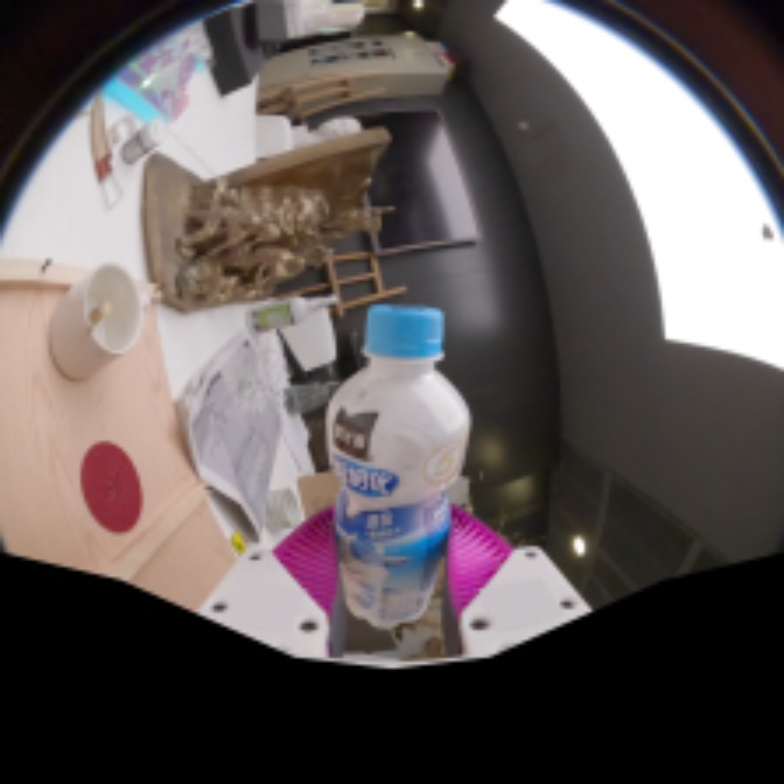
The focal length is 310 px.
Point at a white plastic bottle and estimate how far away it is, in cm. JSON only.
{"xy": [397, 432], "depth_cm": 9.4}
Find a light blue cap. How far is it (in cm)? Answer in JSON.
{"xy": [393, 330], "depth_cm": 9.6}
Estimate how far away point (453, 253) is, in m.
2.325
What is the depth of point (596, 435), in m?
2.159
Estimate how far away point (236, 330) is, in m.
0.610
